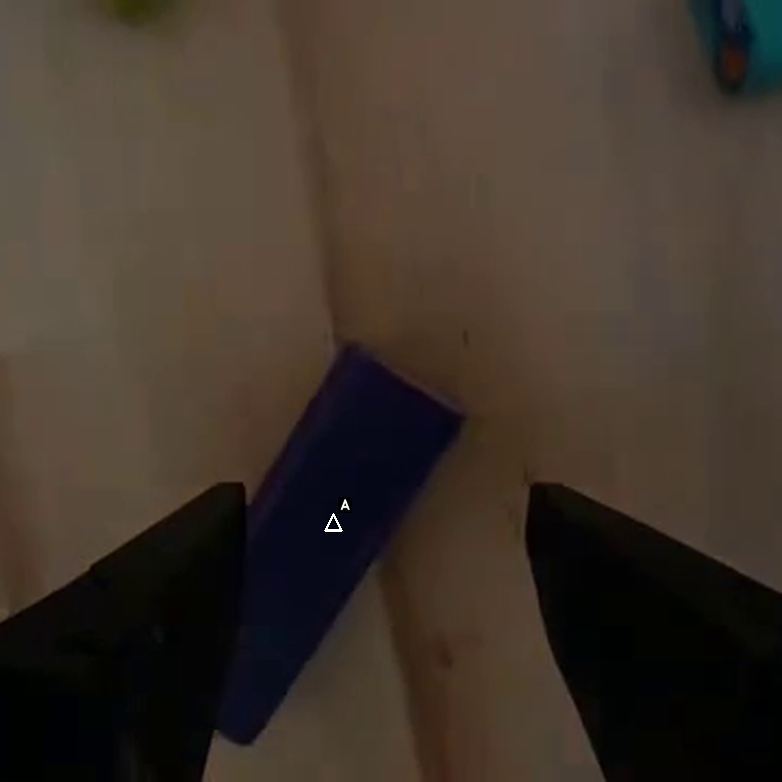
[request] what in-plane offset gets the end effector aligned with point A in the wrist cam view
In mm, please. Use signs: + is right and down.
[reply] -9, 11
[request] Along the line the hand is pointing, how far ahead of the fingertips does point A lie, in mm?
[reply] 19
